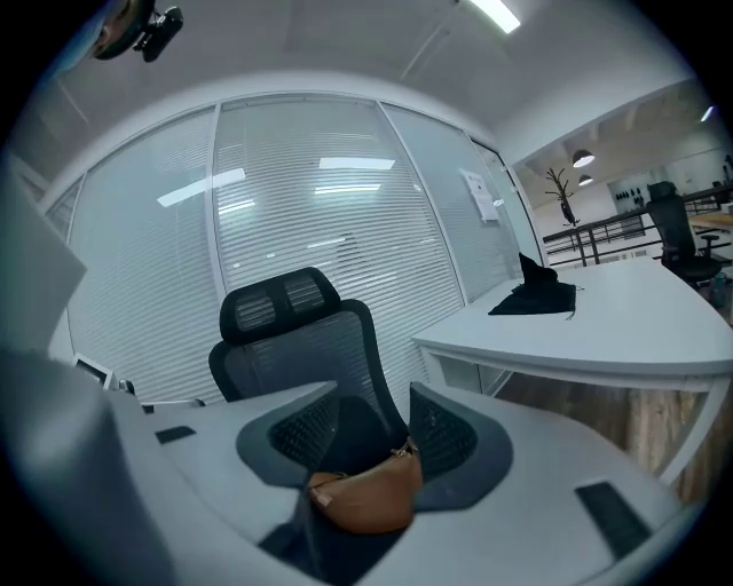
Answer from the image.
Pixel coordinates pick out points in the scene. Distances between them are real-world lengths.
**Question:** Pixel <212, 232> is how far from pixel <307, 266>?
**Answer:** 15.9 inches

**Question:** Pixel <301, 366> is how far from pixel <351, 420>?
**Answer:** 8.6 inches

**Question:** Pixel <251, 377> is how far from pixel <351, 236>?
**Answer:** 25.0 inches

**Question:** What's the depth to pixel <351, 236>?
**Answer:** 28.2 inches

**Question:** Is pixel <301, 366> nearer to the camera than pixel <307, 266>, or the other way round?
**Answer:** Pixel <301, 366>

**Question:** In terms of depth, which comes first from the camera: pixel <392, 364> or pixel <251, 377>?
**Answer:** Pixel <251, 377>

